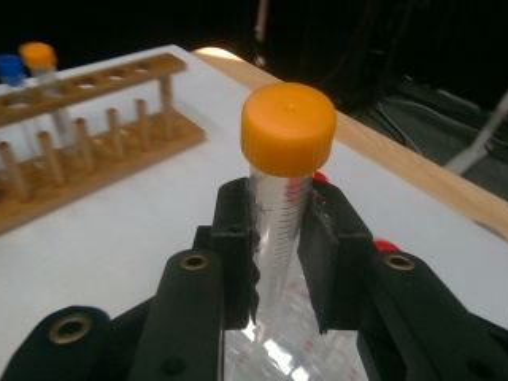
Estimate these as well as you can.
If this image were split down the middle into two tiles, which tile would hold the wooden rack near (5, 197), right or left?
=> Left.
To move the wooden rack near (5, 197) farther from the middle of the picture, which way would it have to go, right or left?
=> Left.
